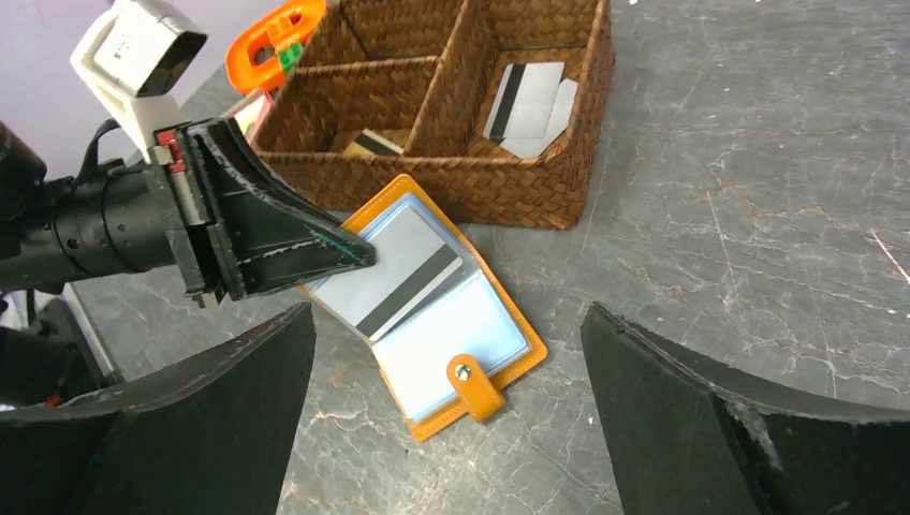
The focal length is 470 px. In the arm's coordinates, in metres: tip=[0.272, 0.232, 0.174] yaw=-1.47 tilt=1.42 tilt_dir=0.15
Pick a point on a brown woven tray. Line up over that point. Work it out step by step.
Brown woven tray: at (370, 81)
Where the gripper would land: (535, 412)
Offset right in the picture: about -0.103 m
Offset up in the picture: about 0.263 m
Picture right, in the arm's axes = (cos(yaw), sin(yaw)) = (cos(-1.47), sin(-1.47)) = (0.101, -0.995)
Picture up, in the arm's axes = (-sin(yaw), cos(yaw)) = (0.995, 0.101)
Move = offset right * picture right + offset up * picture up = -0.103 * (0.101, -0.995) + 0.263 * (0.995, 0.101) = (0.251, 0.129) m
Goal = tip + move = (0.272, 0.232) + (0.251, 0.129) = (0.523, 0.361) m
Length of the move = sqrt(0.251^2 + 0.129^2) = 0.282 m
Lined up already (within 0.02 m)? 0.282 >= 0.02, so no
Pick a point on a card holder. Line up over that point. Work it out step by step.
Card holder: at (479, 399)
Where the gripper would land: (535, 412)
Offset right in the picture: about -0.031 m
Offset up in the picture: about 0.006 m
Picture right, in the arm's axes = (cos(yaw), sin(yaw)) = (cos(-1.47), sin(-1.47)) = (0.101, -0.995)
Picture up, in the arm's axes = (-sin(yaw), cos(yaw)) = (0.995, 0.101)
Move = offset right * picture right + offset up * picture up = -0.031 * (0.101, -0.995) + 0.006 * (0.995, 0.101) = (0.003, 0.031) m
Goal = tip + move = (0.272, 0.232) + (0.003, 0.031) = (0.275, 0.263) m
Length of the move = sqrt(0.003^2 + 0.031^2) = 0.031 m
Lined up already (within 0.02 m)? 0.031 >= 0.02, so no
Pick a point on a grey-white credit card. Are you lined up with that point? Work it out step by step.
Grey-white credit card: at (526, 96)
Where the gripper would land: (535, 412)
Offset right in the picture: about 0.018 m
Offset up in the picture: about 0.263 m
Picture right, in the arm's axes = (cos(yaw), sin(yaw)) = (cos(-1.47), sin(-1.47)) = (0.101, -0.995)
Picture up, in the arm's axes = (-sin(yaw), cos(yaw)) = (0.995, 0.101)
Move = offset right * picture right + offset up * picture up = 0.018 * (0.101, -0.995) + 0.263 * (0.995, 0.101) = (0.264, 0.009) m
Goal = tip + move = (0.272, 0.232) + (0.264, 0.009) = (0.536, 0.241) m
Length of the move = sqrt(0.264^2 + 0.009^2) = 0.264 m
Lined up (within 0.02 m)? 0.264 >= 0.02, so no
